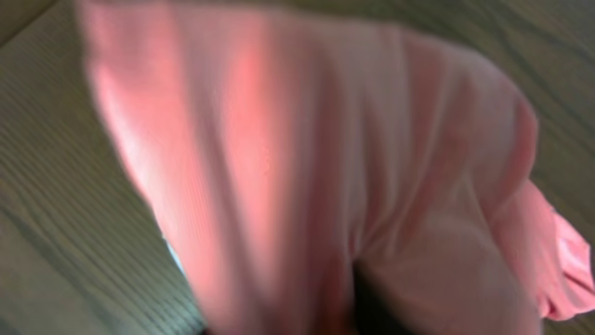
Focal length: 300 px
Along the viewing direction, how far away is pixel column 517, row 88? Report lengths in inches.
11.4

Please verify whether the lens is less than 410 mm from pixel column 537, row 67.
yes

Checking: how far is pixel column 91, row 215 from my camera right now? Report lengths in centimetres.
25.3

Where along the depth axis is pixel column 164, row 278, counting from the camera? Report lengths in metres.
0.246

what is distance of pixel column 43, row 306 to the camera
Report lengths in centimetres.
23.9

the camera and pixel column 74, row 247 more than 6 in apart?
yes

